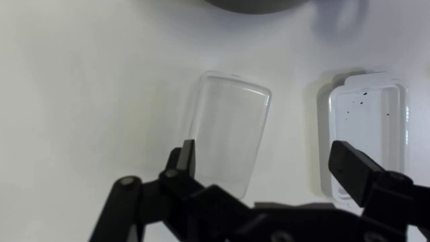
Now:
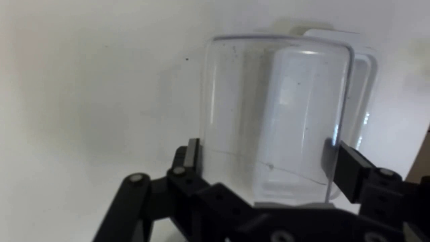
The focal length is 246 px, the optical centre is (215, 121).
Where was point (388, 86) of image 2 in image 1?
[417, 101]
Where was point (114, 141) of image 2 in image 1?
[226, 180]
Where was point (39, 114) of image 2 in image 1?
hidden
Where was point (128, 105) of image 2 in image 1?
[232, 153]
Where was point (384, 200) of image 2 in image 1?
on the gripper
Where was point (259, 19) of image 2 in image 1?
[311, 78]
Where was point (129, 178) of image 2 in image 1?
on the gripper
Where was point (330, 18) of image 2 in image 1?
[361, 65]
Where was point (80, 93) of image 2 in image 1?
[200, 151]
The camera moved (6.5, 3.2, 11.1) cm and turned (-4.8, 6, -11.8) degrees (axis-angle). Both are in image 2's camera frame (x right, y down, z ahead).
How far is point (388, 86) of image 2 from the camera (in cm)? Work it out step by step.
Match in image 1: (417, 101)
Lens distortion: small
With the camera's turn undone = (417, 101) rotated by (4.8, -6, 11.8) degrees = (380, 119)
Parallax in y = 119 - 86 = 33 px
Pixels from centre = 119 - 121 = -2 px
Depth = (focal length × move down - pixels from centre × move ahead) / parallax = (246 × 3.2 - (-2) × 11.1) / 33 = (787.2 - (-22.2)) / 33 = 809.4 / 33 = 24.5 cm
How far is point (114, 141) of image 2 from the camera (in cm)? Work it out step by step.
Match in image 1: (226, 180)
Lens distortion: small
With the camera's turn undone = (226, 180) rotated by (4.8, -6, 11.8) degrees = (190, 157)
Parallax in x = 190 - 114 = 76 px
Pixels from centre = 190 - 215 = -25 px
Depth = (focal length × move right - pixels from centre × move ahead) / parallax = (246 × 6.5 - (-25) × 11.1) / 76 = (1599 - (-277.5)) / 76 = 1876.5 / 76 = 24.7 cm
